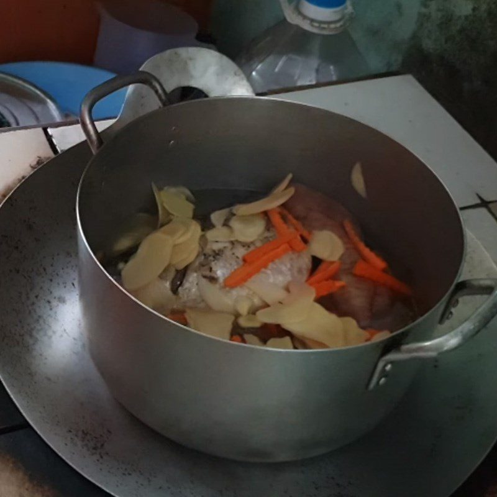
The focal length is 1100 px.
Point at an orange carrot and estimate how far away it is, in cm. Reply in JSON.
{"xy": [254, 267], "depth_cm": 82.6}
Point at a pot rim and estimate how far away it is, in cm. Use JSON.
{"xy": [256, 346], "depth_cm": 63.3}
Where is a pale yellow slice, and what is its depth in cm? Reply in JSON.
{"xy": [148, 261], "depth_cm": 80.9}
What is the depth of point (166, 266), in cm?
81.8
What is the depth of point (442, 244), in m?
0.82
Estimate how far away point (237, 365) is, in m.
0.65
